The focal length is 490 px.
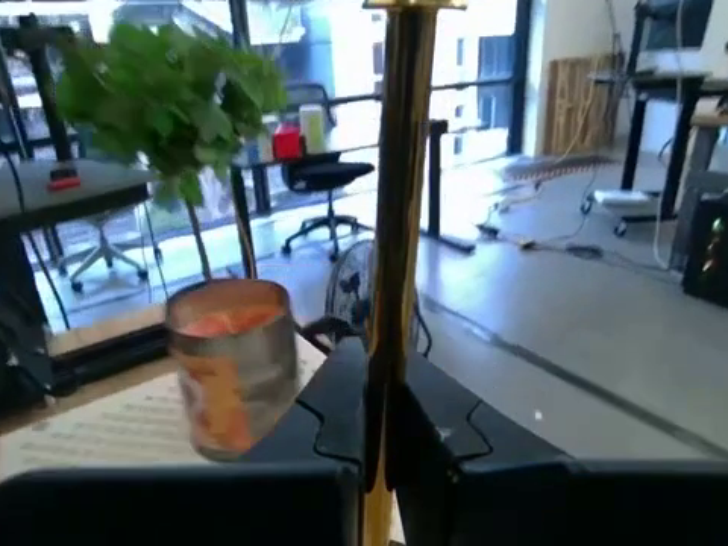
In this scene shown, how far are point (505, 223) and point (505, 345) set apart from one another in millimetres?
1670

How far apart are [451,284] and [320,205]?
1.623 meters

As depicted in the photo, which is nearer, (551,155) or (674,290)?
(674,290)

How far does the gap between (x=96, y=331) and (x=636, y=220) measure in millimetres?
3701

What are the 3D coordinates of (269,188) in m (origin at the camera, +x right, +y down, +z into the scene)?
(-0.791, -0.699, 4.045)

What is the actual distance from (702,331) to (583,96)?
139.54 inches

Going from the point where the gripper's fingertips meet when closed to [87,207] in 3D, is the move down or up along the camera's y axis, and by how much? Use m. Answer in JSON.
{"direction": "up", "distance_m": 0.165}

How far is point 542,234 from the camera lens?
3.547 meters

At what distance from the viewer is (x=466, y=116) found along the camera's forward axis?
5045mm

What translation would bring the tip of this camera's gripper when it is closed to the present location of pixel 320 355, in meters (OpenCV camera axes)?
(-0.039, 0.048, 0.286)

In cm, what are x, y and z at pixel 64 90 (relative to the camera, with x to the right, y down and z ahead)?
(-27.4, -16.7, 43.0)

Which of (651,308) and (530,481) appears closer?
(530,481)

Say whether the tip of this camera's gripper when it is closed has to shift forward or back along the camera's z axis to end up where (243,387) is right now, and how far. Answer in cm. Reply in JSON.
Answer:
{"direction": "forward", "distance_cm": 15.9}

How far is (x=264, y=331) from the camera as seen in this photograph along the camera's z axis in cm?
26.7

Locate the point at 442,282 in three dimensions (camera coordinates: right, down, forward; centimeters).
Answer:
(45.4, 5.8, 292.4)

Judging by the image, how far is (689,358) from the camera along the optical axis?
2.157 meters

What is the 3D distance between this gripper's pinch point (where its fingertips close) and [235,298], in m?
0.227

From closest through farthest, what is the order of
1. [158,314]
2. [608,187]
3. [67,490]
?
1. [67,490]
2. [158,314]
3. [608,187]

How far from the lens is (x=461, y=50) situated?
4.819 m

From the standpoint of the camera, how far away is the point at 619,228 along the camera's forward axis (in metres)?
3.499

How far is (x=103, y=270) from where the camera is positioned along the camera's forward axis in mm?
3177

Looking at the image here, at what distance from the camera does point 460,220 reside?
12.596ft

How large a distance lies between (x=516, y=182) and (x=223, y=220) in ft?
9.026

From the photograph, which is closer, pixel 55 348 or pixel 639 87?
pixel 55 348

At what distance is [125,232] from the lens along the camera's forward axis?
11.439 ft

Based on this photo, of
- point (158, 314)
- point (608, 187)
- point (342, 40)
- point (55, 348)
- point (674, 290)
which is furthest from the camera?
point (608, 187)

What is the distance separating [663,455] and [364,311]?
1.105 metres
